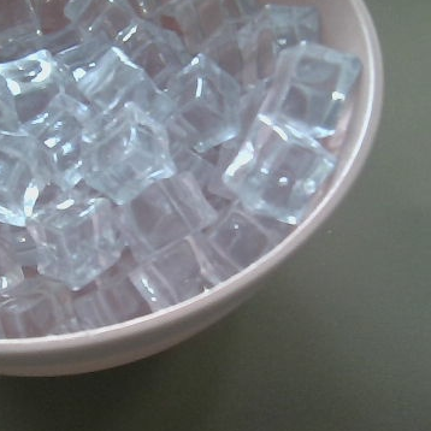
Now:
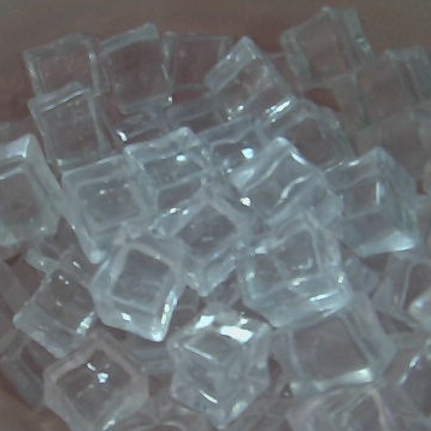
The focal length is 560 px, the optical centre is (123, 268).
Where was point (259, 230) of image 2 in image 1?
[101, 126]
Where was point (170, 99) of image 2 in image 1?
[38, 32]
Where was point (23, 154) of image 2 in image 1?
out of view
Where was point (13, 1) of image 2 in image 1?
out of view
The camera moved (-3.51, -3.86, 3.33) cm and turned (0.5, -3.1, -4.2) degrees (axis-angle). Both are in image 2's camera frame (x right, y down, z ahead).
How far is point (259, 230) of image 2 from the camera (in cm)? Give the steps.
Same point in image 1: (101, 126)
Lens distortion: small
Corrected for the turn = (101, 126) rotated by (-0.5, 3.1, 4.2) degrees = (142, 131)
Shift in x = 142 − 259 = -117 px
Pixels from centre = 142 − 123 = 19 px
Depth = (focal length × move right − pixels from centre × move ahead) ÷ shift = (560 × (-3.51) − 19 × 3.33) ÷ (-117) = (-1965.6 − 63.27) ÷ (-117) = -2028.87 ÷ (-117) = 17.3 cm
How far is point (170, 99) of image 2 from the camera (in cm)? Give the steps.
Same point in image 1: (38, 32)
Lens distortion: small
Corrected for the turn = (38, 32) rotated by (-0.5, 3.1, 4.2) degrees = (86, 35)
Shift in x = 86 − 170 = -84 px
Pixels from centre = 86 − 123 = -37 px
Depth = (focal length × move right − pixels from centre × move ahead) ÷ shift = (560 × (-3.51) − (-37) × 3.33) ÷ (-84) = (-1965.6 − (-123.21)) ÷ (-84) = -1842.39 ÷ (-84) = 21.9 cm
